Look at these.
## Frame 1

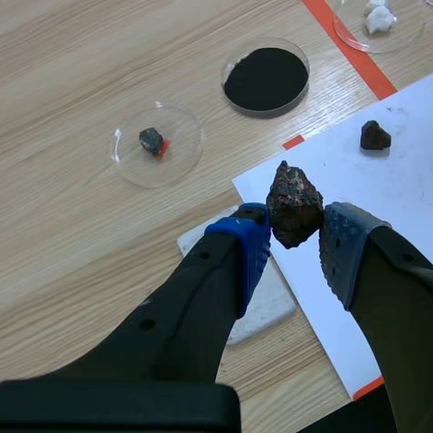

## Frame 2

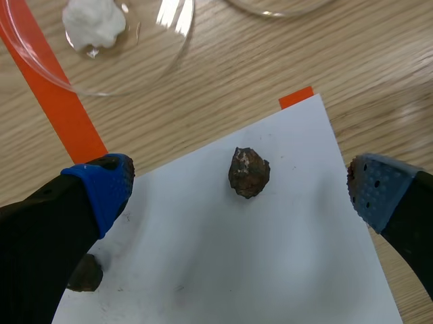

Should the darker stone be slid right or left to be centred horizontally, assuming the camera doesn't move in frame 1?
left
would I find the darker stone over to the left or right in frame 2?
left
